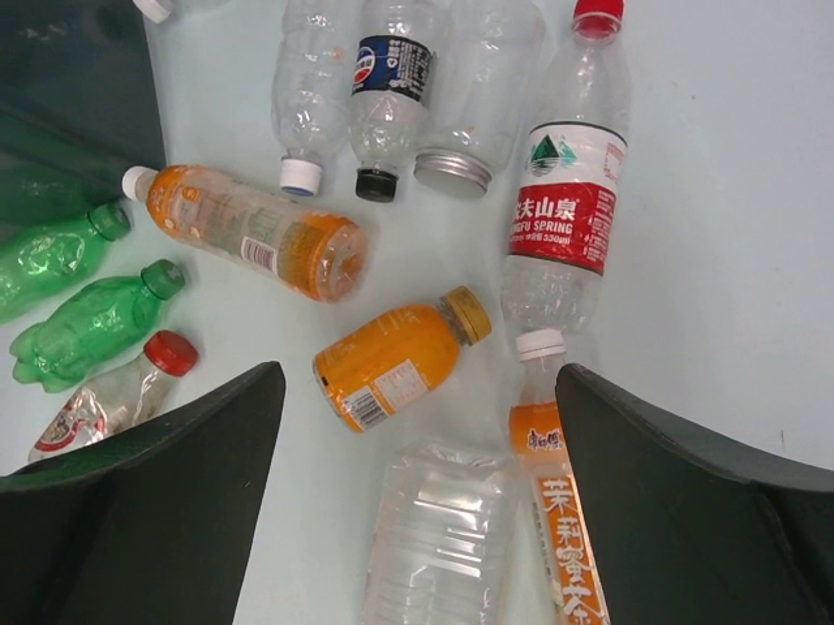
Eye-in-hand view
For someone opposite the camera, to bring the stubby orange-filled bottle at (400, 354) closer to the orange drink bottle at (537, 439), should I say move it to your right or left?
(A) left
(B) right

(A)

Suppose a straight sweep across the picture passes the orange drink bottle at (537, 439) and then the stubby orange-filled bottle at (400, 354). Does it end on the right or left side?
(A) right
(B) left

(B)

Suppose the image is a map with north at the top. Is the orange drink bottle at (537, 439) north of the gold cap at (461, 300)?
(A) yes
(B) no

(B)

